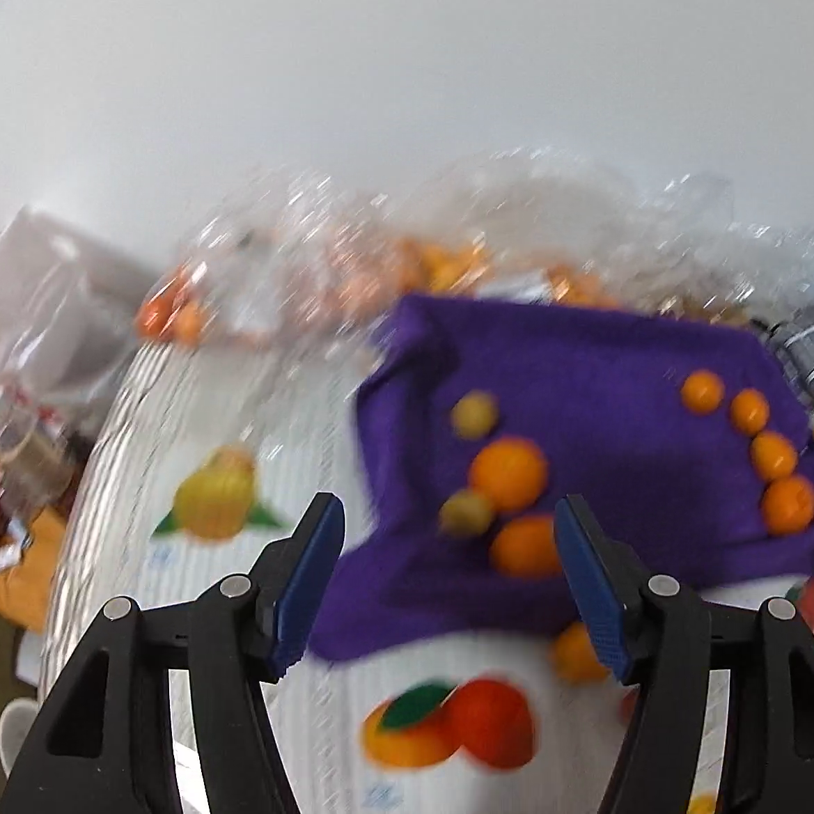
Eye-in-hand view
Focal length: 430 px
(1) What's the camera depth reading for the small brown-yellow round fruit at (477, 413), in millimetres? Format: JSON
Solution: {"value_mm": 249}
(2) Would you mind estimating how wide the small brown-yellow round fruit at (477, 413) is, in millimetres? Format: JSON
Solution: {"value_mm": 28}
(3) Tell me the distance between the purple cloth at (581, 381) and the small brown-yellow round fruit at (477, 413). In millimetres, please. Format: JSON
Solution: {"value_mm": 100}
